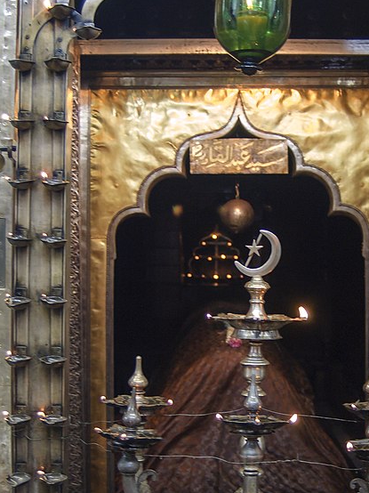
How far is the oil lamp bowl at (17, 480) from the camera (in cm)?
390.4
